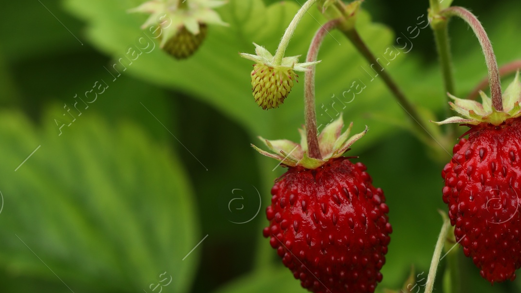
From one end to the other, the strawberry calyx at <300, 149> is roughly 1.1 centimeters.
